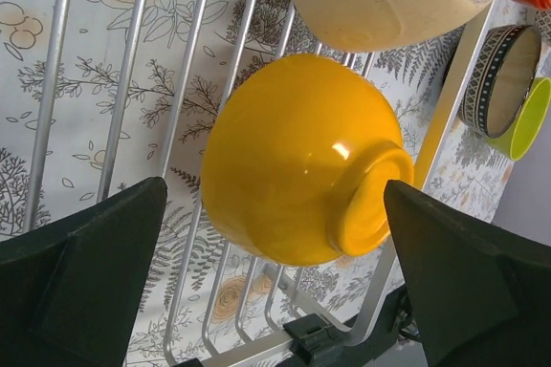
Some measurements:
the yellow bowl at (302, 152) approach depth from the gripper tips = 11 mm.
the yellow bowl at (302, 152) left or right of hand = Right.
